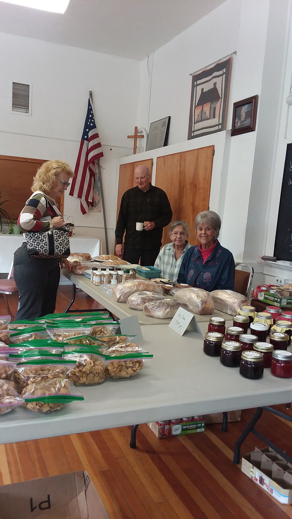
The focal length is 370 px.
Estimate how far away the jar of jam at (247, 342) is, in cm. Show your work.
Endpoints: (238, 341), (257, 341)
Real span ≈ 5.8 cm
Span in pixels = 257 - 238 = 19 px
Distance from the camera = focal length × real span / span in pixels = 370 × 5.8 / 19 = 112.9 cm
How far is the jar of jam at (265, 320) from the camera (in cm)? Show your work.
Endpoints: (256, 312), (272, 326)
Real span ≈ 7.6 cm
Span in pixels = √((272 - 256)² + (326 - 312)²) = 21 px
Distance from the camera = focal length × real span / span in pixels = 370 × 7.6 / 21 = 133.9 cm
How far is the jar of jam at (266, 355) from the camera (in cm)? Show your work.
Endpoints: (264, 342), (264, 368)
Real span ≈ 8.0 cm
Span in pixels = 368 - 342 = 26 px
Distance from the camera = focal length × real span / span in pixels = 370 × 8.0 / 26 = 113.8 cm
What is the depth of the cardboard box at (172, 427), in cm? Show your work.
Endpoints: (151, 430), (205, 423)
Real span ≈ 30.2 cm
Span in pixels = √((205 - 151)² + (430 - 423)²) = 54 px
Distance from the camera = focal length × real span / span in pixels = 370 × 30.2 / 54 = 206.9 cm
